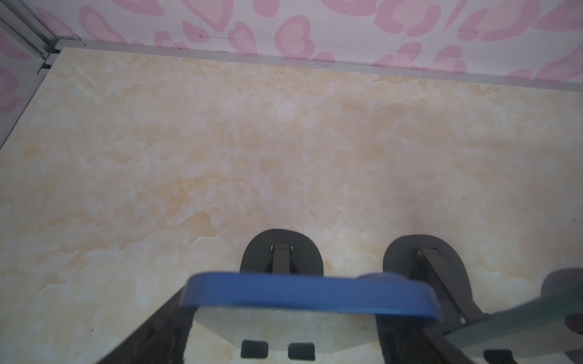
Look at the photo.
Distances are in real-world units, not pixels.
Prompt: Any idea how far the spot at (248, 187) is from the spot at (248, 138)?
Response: Roughly 2.3 in

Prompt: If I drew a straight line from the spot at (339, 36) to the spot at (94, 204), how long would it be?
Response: Roughly 14.1 in

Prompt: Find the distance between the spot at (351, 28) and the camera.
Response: Roughly 10.6 in

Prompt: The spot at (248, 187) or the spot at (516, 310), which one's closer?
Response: The spot at (516, 310)

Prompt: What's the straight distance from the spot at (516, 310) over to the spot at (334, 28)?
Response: Roughly 12.1 in

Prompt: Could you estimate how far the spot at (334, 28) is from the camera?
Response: Roughly 10.7 in

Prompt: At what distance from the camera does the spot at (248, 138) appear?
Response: Roughly 9.9 in

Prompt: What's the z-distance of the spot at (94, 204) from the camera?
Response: Roughly 8.9 in

